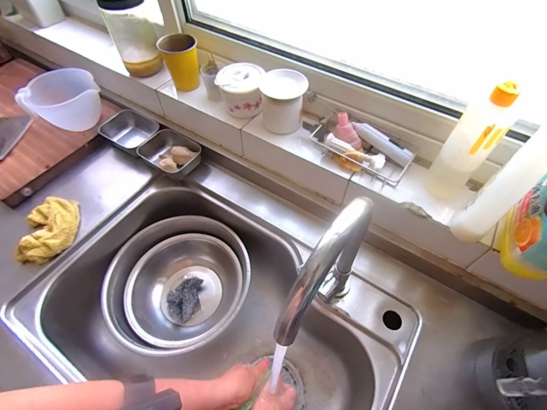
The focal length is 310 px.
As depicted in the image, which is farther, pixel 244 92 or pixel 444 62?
pixel 444 62

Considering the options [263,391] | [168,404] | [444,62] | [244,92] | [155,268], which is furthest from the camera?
[444,62]

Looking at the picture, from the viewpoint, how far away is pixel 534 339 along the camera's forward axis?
45.4cm

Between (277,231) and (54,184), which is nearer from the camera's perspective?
(277,231)

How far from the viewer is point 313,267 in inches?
10.99

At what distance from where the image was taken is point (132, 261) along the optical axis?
0.751m

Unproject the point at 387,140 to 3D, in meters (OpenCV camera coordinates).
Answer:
(0.211, -0.119, 0.558)

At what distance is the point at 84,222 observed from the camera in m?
0.672

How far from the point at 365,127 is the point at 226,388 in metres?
0.491

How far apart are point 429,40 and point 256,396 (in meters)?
1.207

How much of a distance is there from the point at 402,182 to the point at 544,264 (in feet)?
0.827

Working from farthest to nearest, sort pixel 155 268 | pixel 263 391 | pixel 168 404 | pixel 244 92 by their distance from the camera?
pixel 155 268 → pixel 244 92 → pixel 263 391 → pixel 168 404

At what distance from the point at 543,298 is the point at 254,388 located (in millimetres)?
585

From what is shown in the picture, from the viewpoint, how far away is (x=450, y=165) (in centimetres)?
48.2

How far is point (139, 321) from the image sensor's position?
2.240 feet

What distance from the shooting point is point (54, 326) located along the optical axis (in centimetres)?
60.8

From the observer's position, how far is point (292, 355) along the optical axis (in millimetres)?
690

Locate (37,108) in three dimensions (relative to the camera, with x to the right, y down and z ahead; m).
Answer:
(-0.523, -0.214, 0.695)

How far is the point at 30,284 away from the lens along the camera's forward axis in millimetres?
601

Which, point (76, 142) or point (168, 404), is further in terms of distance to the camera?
point (76, 142)

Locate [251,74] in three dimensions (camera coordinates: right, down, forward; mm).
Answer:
(-45, -265, 617)

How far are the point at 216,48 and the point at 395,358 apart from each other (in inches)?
28.26

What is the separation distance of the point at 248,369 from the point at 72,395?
259mm
